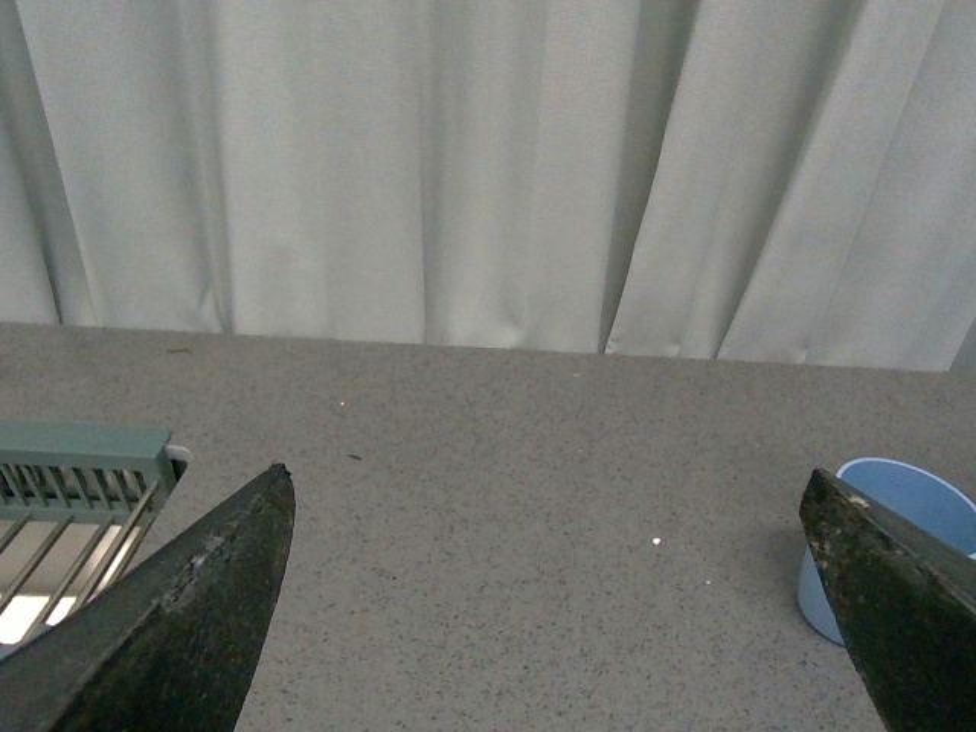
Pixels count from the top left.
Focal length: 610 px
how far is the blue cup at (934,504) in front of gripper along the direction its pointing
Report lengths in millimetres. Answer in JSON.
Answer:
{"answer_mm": 201}
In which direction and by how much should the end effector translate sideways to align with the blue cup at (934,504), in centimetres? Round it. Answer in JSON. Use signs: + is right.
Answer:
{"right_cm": 26}
